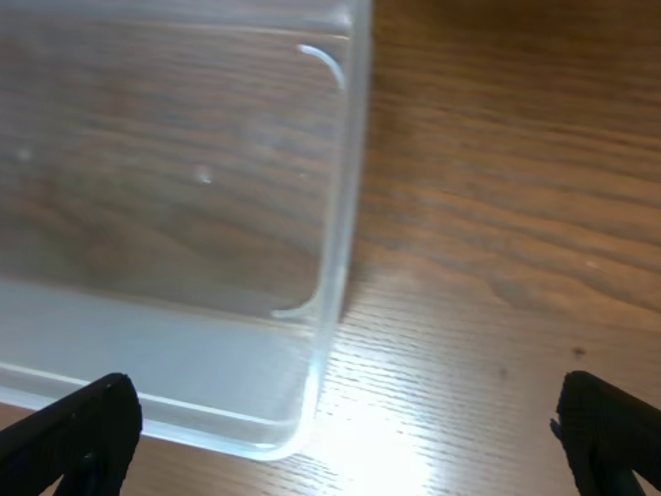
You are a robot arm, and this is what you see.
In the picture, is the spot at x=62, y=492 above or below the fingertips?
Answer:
Below.
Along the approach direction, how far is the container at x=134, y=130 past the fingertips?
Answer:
7.4 inches.
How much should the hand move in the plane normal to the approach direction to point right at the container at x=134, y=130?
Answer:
4.7 inches left; 1.0 inches up.
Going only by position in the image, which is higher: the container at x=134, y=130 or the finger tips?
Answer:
The container at x=134, y=130.
